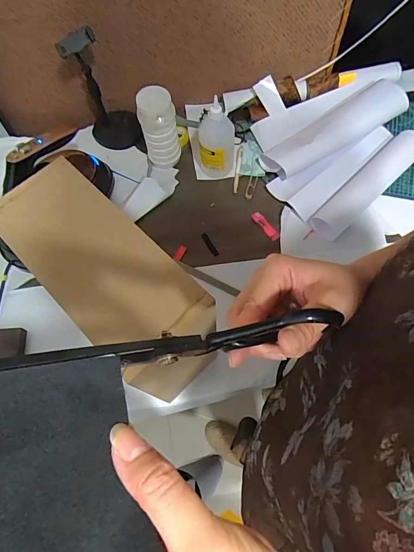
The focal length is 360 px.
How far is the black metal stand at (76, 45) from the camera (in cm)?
81.0
